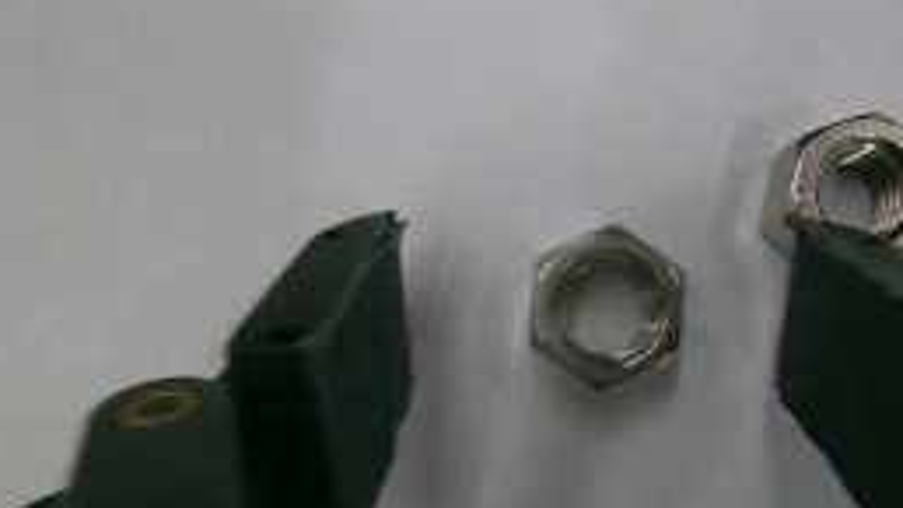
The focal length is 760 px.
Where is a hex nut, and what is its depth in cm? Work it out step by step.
Position in the image: (607, 250)
Opposite edges: (599, 390), (614, 230)
Span in pixels = sqrt((614 - 599)^2 + (390 - 230)^2) = 161 px
Real span: about 2.2 cm
Depth = focal length * real span / span in pixels = 760 * 2.2 / 161 = 10.4 cm
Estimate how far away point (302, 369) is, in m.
0.071
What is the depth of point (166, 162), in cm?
11.3
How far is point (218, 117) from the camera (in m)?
0.113
